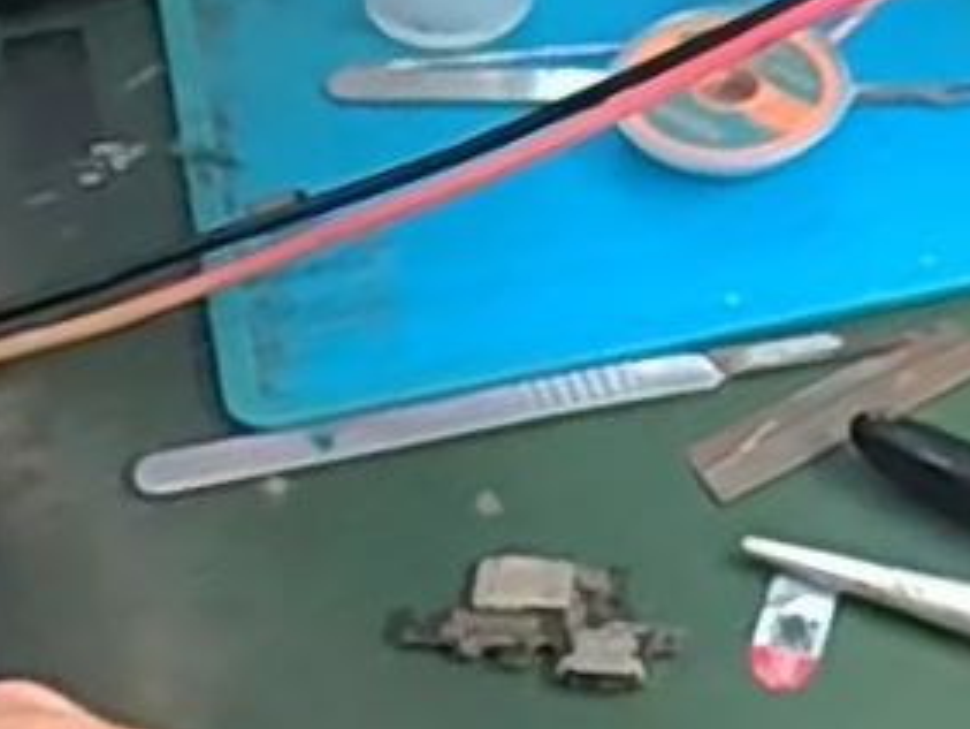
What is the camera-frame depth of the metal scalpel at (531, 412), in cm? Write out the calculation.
Edge pixels: (129, 484), (845, 345)
Actual span across the line of sight: about 12.3 cm
Span in pixels = sqrt((845 - 129)^2 + (484 - 345)^2) = 729 px
Focal length: about 2100 px
Distance from the camera = focal length * actual span / span in pixels = 2100 * 12.3 / 729 = 35.4 cm
